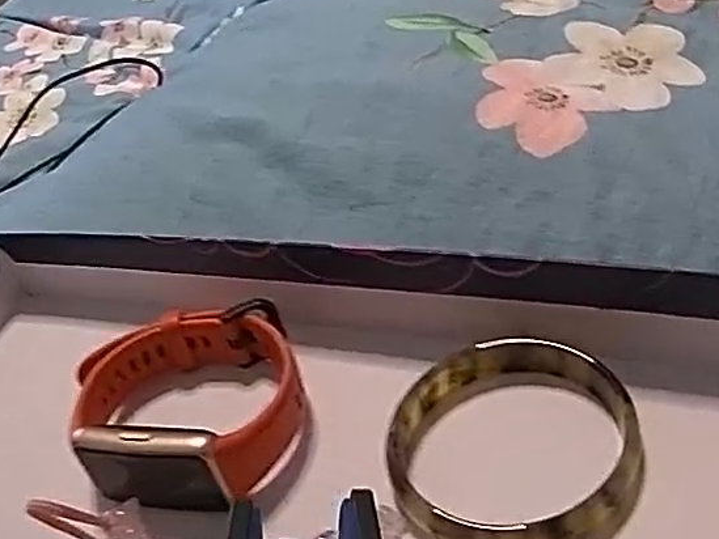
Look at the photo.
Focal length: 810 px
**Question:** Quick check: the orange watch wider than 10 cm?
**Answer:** No

